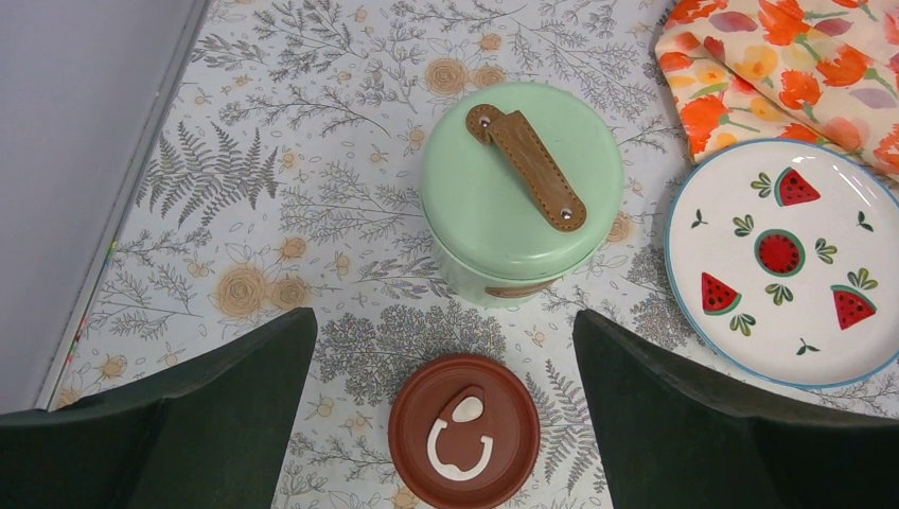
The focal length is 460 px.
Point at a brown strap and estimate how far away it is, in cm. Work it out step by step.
Position in the image: (497, 127)
Edges: (480, 105), (583, 222)
Size in the image = √((583 - 480)² + (222 - 105)²) = 156 px
Actual size ≈ 8.0 cm
Distance from the camera = focal length · actual size / size in the image = 460 · 8.0 / 156 = 23.6 cm
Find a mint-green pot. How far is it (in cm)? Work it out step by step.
Position in the image: (504, 253)
Edges: (425, 213), (623, 168)
Size in the image = √((623 - 425)² + (213 - 168)²) = 203 px
Actual size ≈ 10.3 cm
Distance from the camera = focal length · actual size / size in the image = 460 · 10.3 / 203 = 23.3 cm
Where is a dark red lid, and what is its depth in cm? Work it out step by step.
Position in the image: (463, 432)
Edges: (388, 431), (539, 431)
Size in the image = 539 - 388 = 151 px
Actual size ≈ 11.2 cm
Distance from the camera = focal length · actual size / size in the image = 460 · 11.2 / 151 = 34.1 cm
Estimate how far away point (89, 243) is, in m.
0.411
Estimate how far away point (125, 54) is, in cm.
41.4
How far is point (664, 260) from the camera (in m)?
0.383
